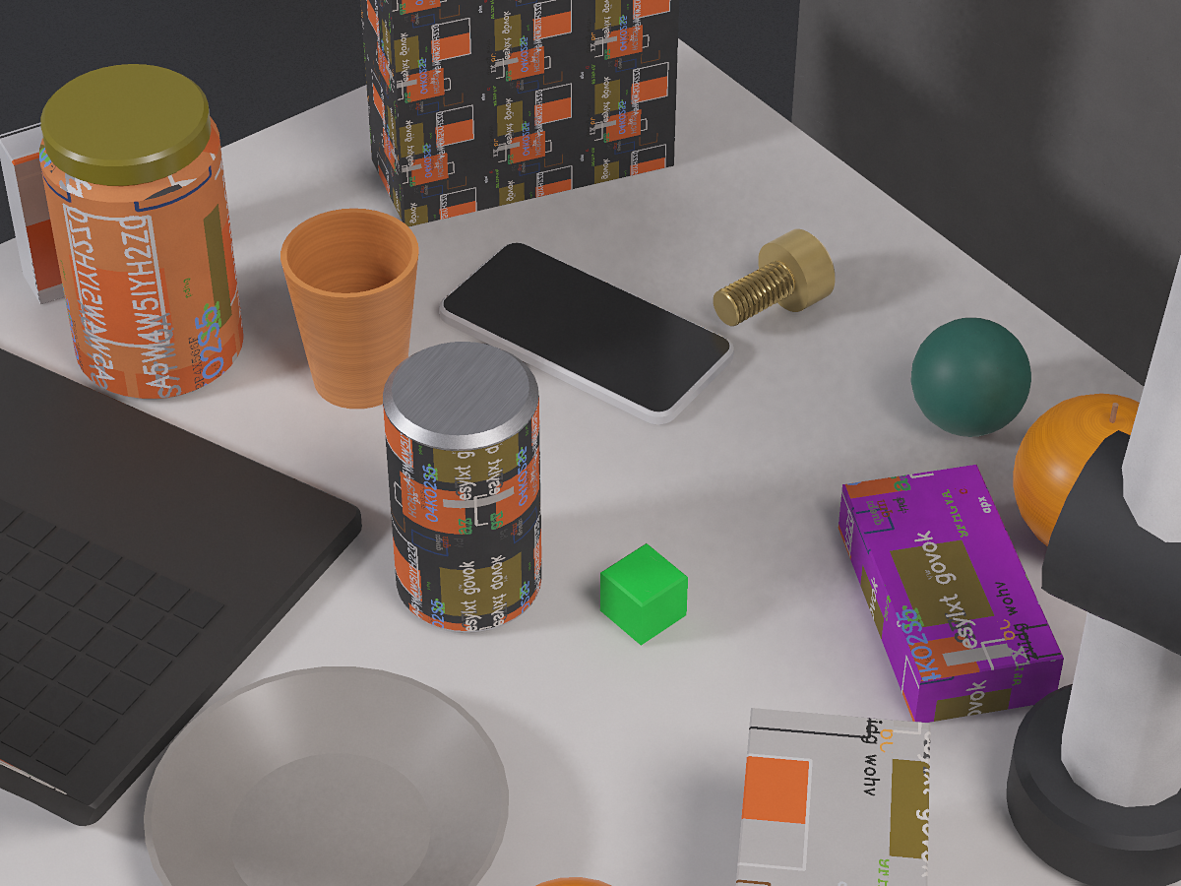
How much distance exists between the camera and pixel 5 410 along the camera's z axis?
1.244 m

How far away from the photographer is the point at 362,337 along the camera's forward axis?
1.222 m

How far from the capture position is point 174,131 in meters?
1.179

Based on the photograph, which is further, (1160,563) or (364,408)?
(364,408)

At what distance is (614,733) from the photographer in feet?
3.668

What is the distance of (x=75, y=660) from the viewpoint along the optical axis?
1.132m

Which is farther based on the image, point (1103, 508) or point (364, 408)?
point (364, 408)

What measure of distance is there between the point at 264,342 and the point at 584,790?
323mm

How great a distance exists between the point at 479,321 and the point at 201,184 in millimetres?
172

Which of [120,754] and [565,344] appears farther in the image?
[565,344]

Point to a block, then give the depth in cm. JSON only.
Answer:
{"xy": [644, 594], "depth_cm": 113.9}

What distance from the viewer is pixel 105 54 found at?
2847mm

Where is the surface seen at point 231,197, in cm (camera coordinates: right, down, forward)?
(-19.0, -13.0, 137.9)

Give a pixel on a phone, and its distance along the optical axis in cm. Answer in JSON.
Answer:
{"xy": [588, 333], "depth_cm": 129.0}

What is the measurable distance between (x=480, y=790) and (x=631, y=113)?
0.433 m

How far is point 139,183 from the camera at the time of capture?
1.172m

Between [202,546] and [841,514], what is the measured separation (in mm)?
292

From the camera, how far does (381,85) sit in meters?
1.330

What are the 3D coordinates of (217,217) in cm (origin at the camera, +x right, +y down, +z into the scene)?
(-17.4, -10.6, 121.6)
